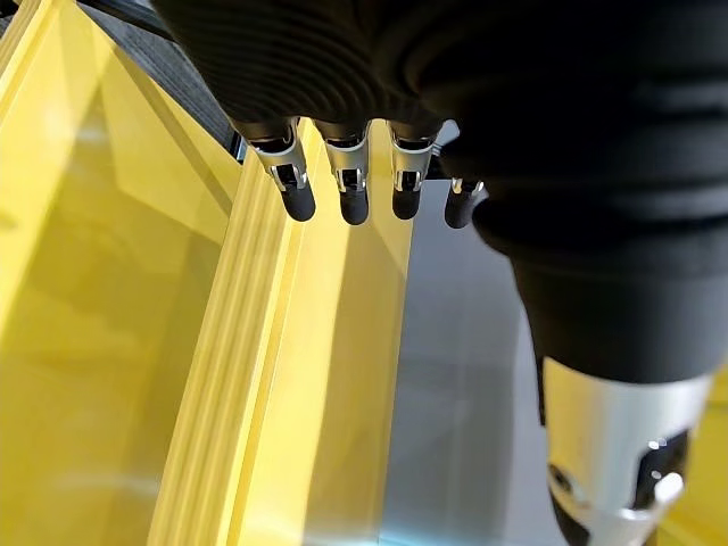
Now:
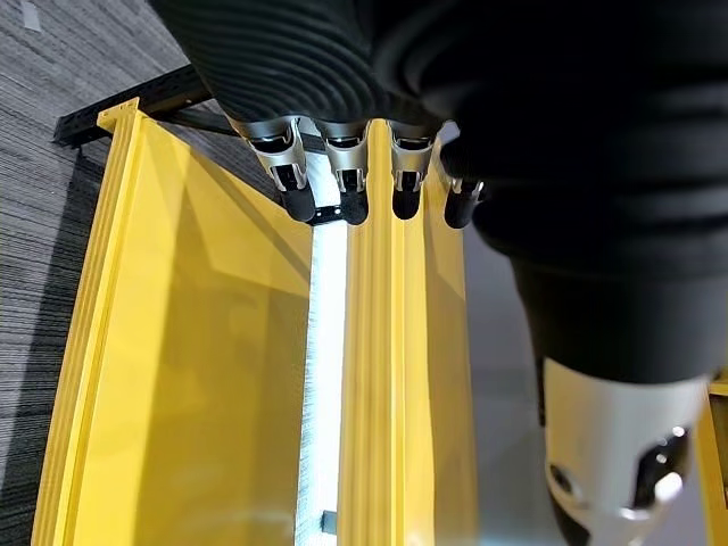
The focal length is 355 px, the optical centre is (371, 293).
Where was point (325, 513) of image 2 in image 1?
hidden
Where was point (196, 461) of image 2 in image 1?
[55, 404]
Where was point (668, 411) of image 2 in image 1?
on the gripper
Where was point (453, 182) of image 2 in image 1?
on the gripper
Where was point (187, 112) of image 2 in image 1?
[114, 0]
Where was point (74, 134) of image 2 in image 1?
out of view
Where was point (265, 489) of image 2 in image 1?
[147, 454]
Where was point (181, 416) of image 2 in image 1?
[43, 347]
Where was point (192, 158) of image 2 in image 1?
[115, 56]
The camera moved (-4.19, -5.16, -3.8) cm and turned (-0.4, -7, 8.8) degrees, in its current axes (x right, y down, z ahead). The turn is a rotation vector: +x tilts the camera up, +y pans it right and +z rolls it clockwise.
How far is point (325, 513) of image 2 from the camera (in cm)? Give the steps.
Same point in image 1: hidden, so can't triangulate
Depth ≈ 79.3 cm
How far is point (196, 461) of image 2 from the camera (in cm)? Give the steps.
Same point in image 1: (55, 404)
Lens distortion: small
Without the rotation = (55, 404) rotated by (0.4, 7, -8.8) degrees = (144, 431)
Disparity in x = 144 - 196 = -52 px
Pixels from centre = 144 - 371 = -227 px
Depth = (focal length × move right - pixels from centre × move ahead) / disparity = (355 × (-4.19) - (-227) × (-3.8)) / (-52) = (-1487.45 - 862.6) / (-52) = -2350.05 / (-52) = 45.2 cm
